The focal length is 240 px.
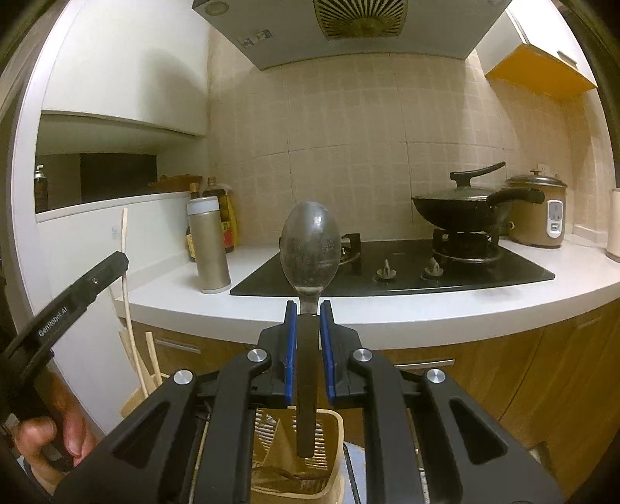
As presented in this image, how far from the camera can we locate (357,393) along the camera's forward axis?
0.066 meters

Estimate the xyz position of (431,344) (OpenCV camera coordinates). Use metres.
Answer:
(0.186, 0.140, 0.311)

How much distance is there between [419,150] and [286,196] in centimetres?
54.3

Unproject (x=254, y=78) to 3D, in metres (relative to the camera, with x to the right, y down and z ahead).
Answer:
(-0.234, -0.747, 0.803)

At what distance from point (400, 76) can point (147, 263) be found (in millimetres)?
1116

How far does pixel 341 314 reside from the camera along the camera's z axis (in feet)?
1.165

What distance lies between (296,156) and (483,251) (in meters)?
0.715

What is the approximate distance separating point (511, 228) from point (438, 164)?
37.2 centimetres

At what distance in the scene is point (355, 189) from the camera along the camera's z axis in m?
0.850

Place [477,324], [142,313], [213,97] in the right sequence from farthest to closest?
1. [213,97]
2. [142,313]
3. [477,324]

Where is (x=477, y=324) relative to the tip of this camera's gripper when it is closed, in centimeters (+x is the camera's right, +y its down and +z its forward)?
(25.7, 7.4, 15.8)

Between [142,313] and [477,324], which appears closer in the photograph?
[477,324]

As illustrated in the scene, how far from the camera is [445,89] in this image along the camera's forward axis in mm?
661

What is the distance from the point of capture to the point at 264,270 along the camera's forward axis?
1.957 ft

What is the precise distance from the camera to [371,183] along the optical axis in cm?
83.1

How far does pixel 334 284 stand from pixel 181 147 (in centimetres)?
96.4

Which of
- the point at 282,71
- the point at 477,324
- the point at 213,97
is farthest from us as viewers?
the point at 213,97

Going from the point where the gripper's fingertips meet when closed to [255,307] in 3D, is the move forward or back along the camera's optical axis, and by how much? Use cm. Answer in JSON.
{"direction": "forward", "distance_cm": 27.7}

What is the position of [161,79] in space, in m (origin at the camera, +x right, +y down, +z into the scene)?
(-0.529, -0.617, 0.557)

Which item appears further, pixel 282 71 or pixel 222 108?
pixel 222 108

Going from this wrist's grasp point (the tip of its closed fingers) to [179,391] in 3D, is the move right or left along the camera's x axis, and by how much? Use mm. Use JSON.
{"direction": "left", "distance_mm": 42}

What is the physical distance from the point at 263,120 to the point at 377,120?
446mm

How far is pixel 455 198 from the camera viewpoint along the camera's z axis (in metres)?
0.451

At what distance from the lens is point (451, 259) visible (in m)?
0.511

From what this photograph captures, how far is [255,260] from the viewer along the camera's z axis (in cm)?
71.6

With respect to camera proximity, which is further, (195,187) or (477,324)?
(195,187)

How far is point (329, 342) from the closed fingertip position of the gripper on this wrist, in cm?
4.1
